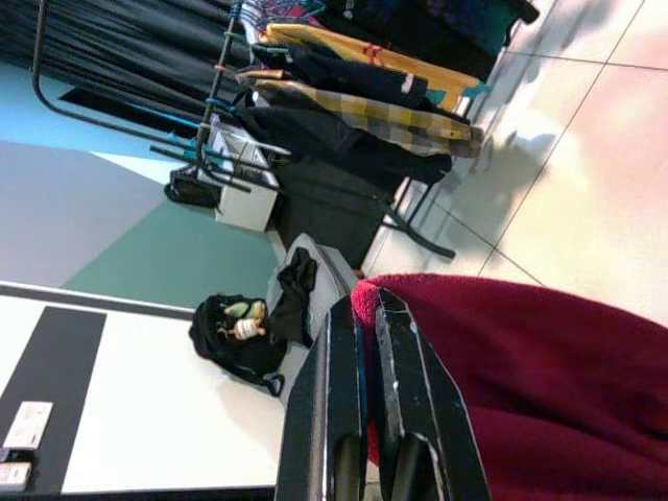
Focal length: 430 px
From the camera's viewpoint, the farther of the clothes rack at (344,95) and point (588,370) is the clothes rack at (344,95).
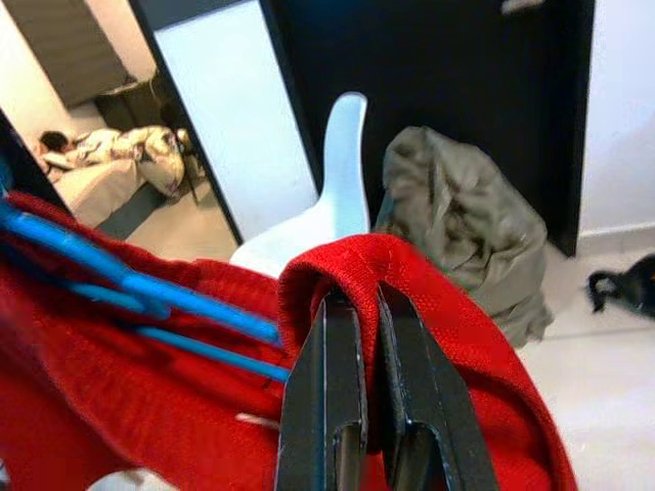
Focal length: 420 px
From the camera's viewpoint, the farther of point (463,180) and the garment at (410,275) is point (463,180).
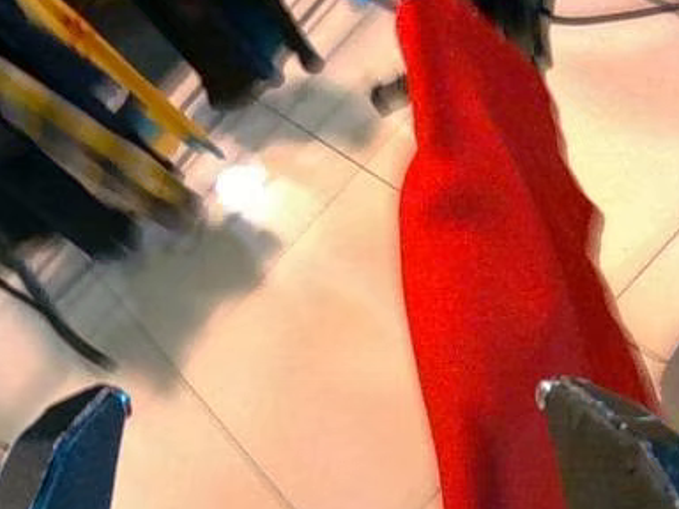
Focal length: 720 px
From the camera's viewpoint, the farther of point (593,426) and point (289,504) is point (289,504).
